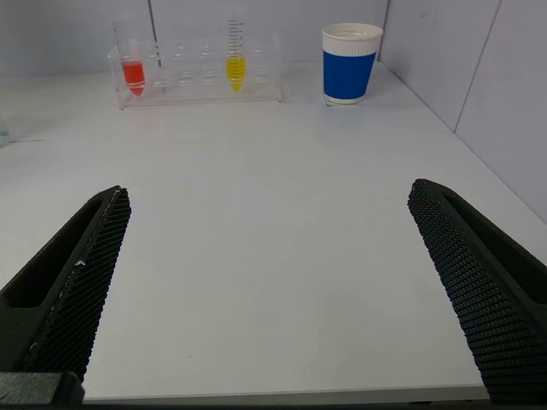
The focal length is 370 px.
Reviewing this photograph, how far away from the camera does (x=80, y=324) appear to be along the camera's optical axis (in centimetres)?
8.2

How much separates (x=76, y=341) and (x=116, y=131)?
0.438 m

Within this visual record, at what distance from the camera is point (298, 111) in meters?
0.514

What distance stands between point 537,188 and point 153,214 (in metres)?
0.342

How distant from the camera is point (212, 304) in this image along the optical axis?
25.9 cm

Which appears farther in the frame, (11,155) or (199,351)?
(11,155)

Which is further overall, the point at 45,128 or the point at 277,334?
the point at 45,128

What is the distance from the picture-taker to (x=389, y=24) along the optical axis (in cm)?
64.0

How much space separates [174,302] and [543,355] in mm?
227

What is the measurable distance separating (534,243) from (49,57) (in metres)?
0.750

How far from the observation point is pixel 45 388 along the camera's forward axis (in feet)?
0.185

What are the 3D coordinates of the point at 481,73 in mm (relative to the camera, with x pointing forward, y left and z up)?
(411, -218, 139)

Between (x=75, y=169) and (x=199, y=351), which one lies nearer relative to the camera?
(x=199, y=351)

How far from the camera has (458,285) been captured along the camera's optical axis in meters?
0.099

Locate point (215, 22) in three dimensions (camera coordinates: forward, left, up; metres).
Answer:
(0.629, 0.100, 0.312)

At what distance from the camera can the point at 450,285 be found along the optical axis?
0.338 ft

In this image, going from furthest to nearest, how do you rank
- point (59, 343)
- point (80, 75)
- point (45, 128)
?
point (80, 75) → point (45, 128) → point (59, 343)

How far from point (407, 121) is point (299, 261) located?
0.953ft

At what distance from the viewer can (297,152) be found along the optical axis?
42.7 cm

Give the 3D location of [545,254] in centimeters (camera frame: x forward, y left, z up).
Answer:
(30.6, -21.1, -3.9)

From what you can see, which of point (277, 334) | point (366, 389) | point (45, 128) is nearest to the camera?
point (366, 389)

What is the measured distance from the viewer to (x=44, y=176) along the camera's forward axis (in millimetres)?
384

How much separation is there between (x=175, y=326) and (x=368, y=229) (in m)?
0.177
